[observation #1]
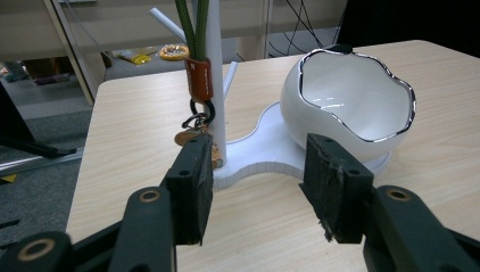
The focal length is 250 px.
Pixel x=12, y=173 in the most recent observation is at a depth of 1082 millimetres.
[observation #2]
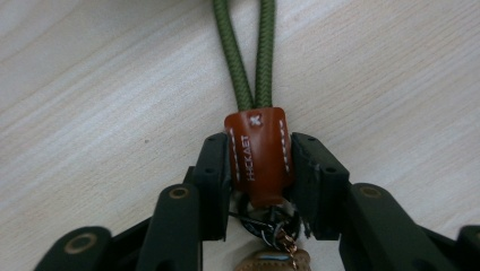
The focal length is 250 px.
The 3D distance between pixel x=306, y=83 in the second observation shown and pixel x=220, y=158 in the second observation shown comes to 60 millimetres.
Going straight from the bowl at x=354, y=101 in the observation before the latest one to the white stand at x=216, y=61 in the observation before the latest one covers 199 millimetres.
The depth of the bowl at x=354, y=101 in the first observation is 309 millimetres.
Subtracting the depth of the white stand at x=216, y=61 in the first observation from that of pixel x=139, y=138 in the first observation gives 133 millimetres.
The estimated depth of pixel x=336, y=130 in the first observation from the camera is 221 millimetres.
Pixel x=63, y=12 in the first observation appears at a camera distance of 1218 millimetres.
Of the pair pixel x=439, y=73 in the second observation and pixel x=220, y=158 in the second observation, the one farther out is pixel x=439, y=73 in the second observation.
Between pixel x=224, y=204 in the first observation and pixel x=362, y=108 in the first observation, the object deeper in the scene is pixel x=362, y=108 in the first observation.
